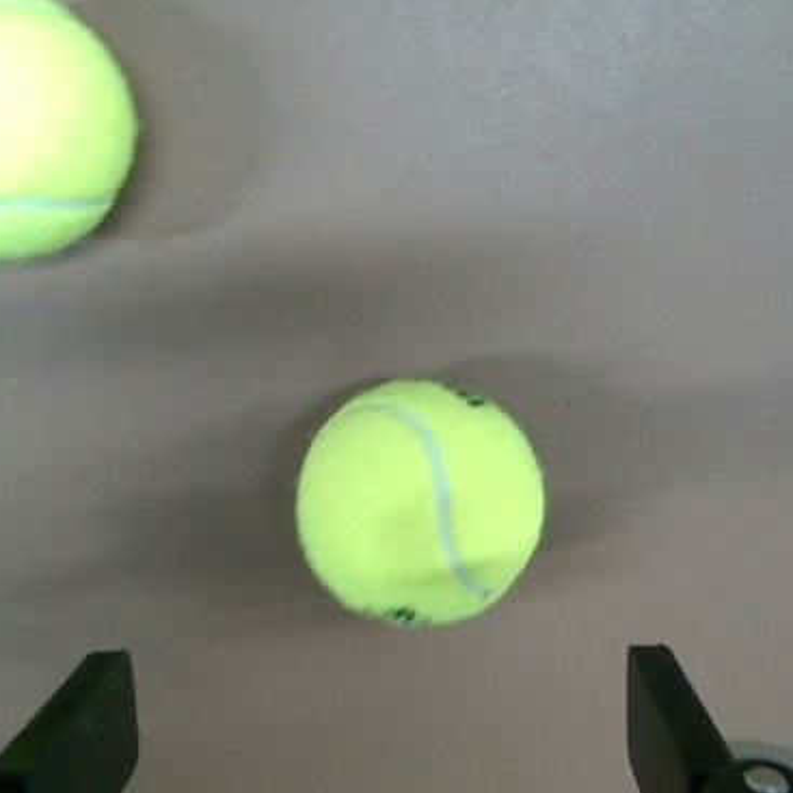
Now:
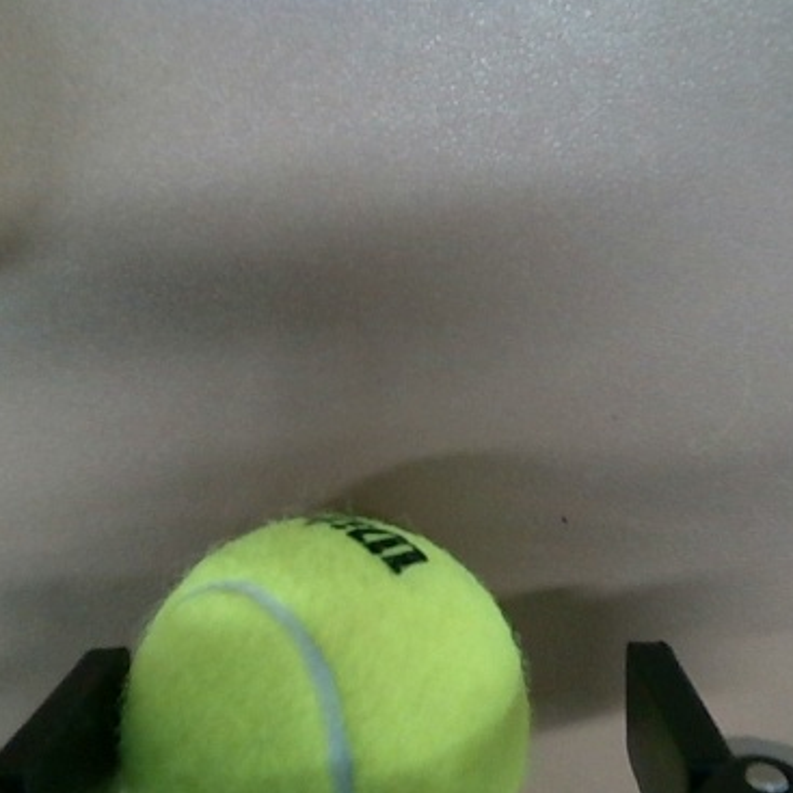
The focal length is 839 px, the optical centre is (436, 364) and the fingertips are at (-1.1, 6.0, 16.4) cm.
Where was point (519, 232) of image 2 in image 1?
[547, 212]
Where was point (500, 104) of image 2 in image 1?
[539, 133]
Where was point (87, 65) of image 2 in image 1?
[282, 98]
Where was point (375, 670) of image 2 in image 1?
[462, 452]
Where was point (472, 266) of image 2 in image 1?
[516, 233]
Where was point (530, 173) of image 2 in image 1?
[555, 177]
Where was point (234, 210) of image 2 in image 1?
[367, 191]
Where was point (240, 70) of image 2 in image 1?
[379, 105]
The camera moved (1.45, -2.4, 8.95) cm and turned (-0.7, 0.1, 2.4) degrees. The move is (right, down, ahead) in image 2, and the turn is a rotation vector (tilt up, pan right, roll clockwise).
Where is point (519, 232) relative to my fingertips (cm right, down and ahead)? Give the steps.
In image 1: (547, 212)
Lens distortion: small
Corrected for the turn = (547, 212) rotated by (0.7, -0.1, -2.4) degrees = (539, 197)
Disparity in y = 197 − 232 = -35 px
Pixels from centre = 197 − 364 = -167 px
Depth = (focal length × move down − pixels from centre × move ahead) / disparity = (839 × (-2.4) − (-167) × 8.95) / (-35) = (-2013.6 − (-1494.65)) / (-35) = -518.95 / (-35) = 14.8 cm
Right of the camera = (x − centre x) × depth / focal length = (519 − 436) × 14.8 / 839 = 1.5 cm
Down from the camera = (y − centre y) × depth / focal length = (232 − 364) × 14.8 / 839 = -2.3 cm
From the fingertips = (right, down, depth) − fingertips = (1.5, -2.3, 14.8) − (-1.1, 6.0, 16.4) = (2.6, -8.3, -1.6) cm
Between the fingers? no
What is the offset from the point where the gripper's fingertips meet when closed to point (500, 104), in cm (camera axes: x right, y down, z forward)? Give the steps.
In image 1: (539, 133)
Lens distortion: small
Corrected for the turn = (539, 133) rotated by (0.7, -0.1, -2.4) degrees = (528, 118)
Disparity in x = 528 − 500 = 28 px
Pixels from centre = 528 − 436 = 92 px
Depth = (focal length × move right − pixels from centre × move ahead) / disparity = (839 × 1.45 − 92 × 8.95) / 28 = (1216.55 − 823.4) / 28 = 393.15 / 28 = 14.0 cm
Right of the camera = (x − centre x) × depth / focal length = (500 − 436) × 14.0 / 839 = 1.1 cm
Down from the camera = (y − centre y) × depth / focal length = (104 − 364) × 14.0 / 839 = -4.3 cm
From the fingertips = (right, down, depth) − fingertips = (1.1, -4.3, 14.0) − (-1.1, 6.0, 16.4) = (2.2, -10.3, -2.4) cm
Between the fingers? no
